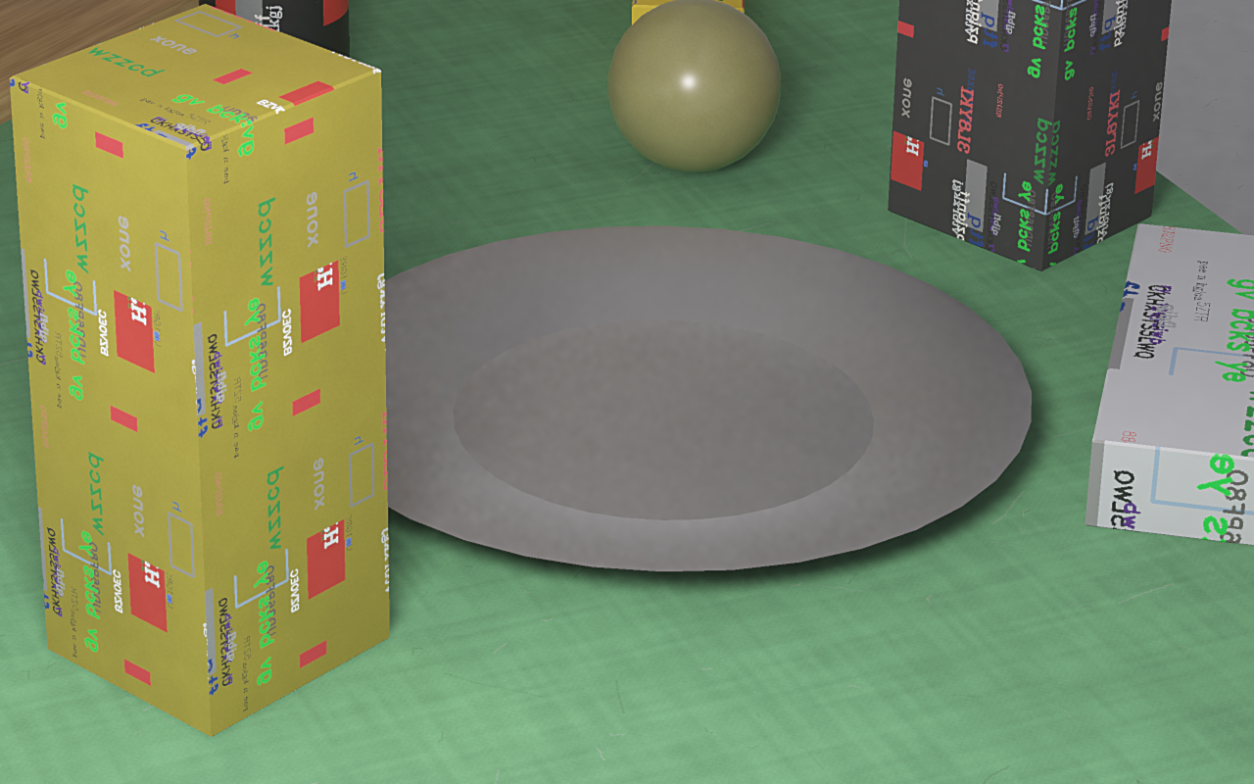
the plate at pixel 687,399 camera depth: 1.24 m
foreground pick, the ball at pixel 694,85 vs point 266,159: point 266,159
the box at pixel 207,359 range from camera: 1.01 m
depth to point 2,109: 1.44 m
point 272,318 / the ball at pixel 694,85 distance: 0.38 m
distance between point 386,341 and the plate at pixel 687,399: 0.11 m
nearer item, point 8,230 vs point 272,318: point 272,318
